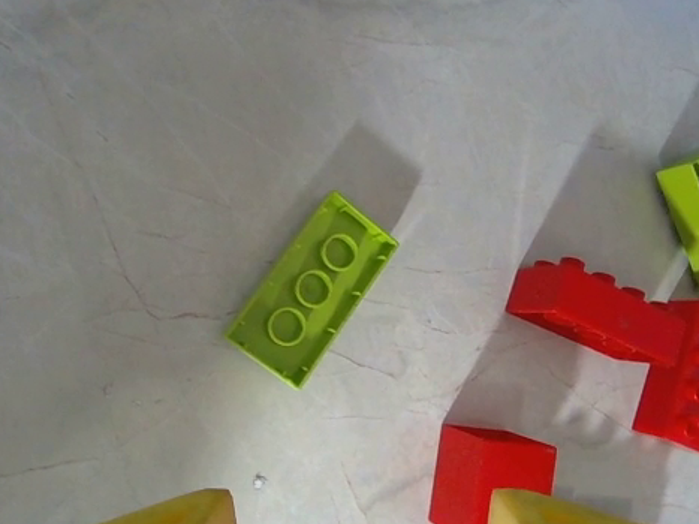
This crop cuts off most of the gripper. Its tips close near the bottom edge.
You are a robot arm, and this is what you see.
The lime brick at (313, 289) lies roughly 119 mm from the fingertips.
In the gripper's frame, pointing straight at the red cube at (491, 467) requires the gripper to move down.
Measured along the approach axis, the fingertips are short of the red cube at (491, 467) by 89 mm.
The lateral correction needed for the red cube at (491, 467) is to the right.
